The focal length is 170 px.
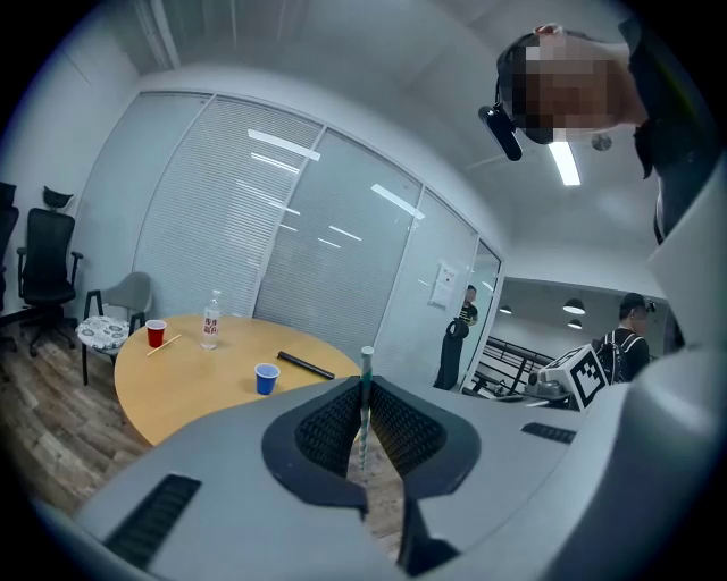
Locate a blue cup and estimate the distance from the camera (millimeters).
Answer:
(265, 378), 420 millimeters

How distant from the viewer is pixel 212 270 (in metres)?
0.980

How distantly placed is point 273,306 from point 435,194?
190.8cm

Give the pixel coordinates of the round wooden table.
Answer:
[192,386]

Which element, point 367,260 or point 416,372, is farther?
point 416,372

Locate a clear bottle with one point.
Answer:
(211, 320)

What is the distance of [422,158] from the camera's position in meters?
1.531

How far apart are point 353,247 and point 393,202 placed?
591 mm

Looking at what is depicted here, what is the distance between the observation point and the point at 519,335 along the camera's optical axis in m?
3.437

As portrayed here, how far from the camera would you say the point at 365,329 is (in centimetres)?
151.7

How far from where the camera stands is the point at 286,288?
3.973 ft

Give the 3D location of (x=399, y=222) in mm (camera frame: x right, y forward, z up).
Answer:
(337, 1506, 651)

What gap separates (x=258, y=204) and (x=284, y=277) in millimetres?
570

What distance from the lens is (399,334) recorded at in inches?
66.12

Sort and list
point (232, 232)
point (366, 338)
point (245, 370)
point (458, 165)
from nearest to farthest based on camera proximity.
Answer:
point (245, 370)
point (232, 232)
point (366, 338)
point (458, 165)

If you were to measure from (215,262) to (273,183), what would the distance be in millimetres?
711

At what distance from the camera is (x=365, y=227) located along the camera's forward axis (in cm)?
138.4

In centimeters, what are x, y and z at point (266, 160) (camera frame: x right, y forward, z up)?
(-72.6, 100.0, 99.9)

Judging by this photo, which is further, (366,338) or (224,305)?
(366,338)

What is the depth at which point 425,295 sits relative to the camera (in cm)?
174.5

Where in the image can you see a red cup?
(156, 333)
